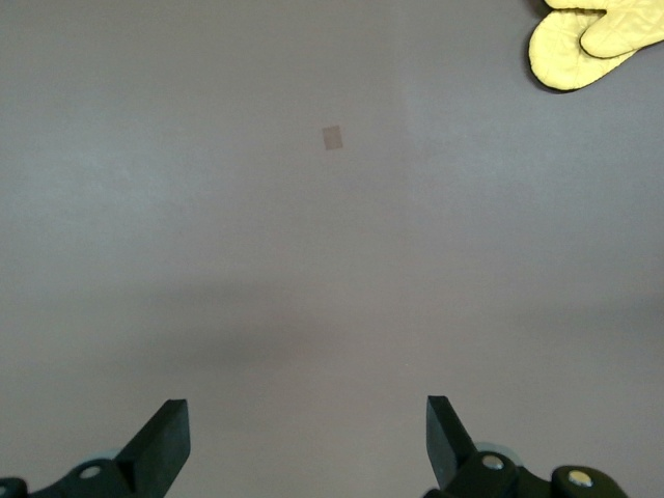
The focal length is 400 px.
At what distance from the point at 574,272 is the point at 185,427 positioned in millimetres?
544

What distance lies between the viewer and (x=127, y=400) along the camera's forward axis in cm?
60.4

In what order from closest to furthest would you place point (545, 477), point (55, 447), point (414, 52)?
point (414, 52)
point (545, 477)
point (55, 447)

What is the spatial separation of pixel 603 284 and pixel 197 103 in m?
0.603

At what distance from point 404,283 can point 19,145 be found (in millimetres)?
580

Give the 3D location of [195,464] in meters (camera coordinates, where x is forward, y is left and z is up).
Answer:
(0.608, 0.213, -0.321)

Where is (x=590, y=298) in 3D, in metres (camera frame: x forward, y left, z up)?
(0.541, -0.347, -0.061)

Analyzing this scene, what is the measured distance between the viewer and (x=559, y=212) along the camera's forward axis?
1.741ft

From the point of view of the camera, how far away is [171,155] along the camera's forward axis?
55.6 cm

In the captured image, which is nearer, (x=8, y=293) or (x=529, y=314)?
(x=529, y=314)

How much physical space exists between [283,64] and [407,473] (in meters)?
0.603

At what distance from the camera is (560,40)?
49.4cm

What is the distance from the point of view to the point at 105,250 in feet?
1.899

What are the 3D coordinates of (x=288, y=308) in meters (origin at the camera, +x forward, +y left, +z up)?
(0.569, 0.065, -0.078)

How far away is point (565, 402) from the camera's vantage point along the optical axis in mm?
559

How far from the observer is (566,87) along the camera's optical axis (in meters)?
0.501

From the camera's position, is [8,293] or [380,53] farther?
[8,293]

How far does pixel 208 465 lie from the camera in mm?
607

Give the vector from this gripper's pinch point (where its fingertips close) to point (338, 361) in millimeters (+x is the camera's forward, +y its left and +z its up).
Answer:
(409, -15, -92)

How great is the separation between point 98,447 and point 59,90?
53.1cm

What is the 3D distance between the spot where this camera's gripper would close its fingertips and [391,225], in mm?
405

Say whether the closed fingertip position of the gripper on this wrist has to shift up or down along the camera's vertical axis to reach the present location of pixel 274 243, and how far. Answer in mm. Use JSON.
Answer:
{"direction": "up", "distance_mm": 76}

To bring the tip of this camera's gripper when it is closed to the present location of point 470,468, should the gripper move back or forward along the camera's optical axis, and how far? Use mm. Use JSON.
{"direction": "back", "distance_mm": 62}

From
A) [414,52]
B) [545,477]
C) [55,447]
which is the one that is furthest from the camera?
[55,447]

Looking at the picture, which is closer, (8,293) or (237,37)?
(237,37)

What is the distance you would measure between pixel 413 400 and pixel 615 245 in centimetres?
34.6

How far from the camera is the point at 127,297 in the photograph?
0.585m
